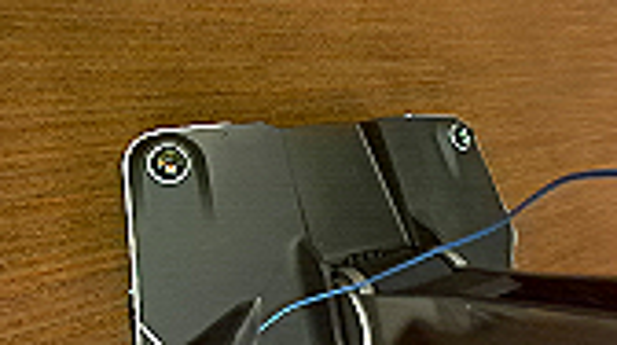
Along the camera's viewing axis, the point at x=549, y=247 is 94.7 cm out.
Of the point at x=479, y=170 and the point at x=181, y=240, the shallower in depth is the point at x=181, y=240.
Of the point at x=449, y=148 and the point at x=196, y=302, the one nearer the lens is the point at x=196, y=302.
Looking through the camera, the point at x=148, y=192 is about 43.1 cm away.
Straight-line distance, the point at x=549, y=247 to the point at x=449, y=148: 57.1 cm.
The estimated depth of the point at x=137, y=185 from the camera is 42.9 cm.
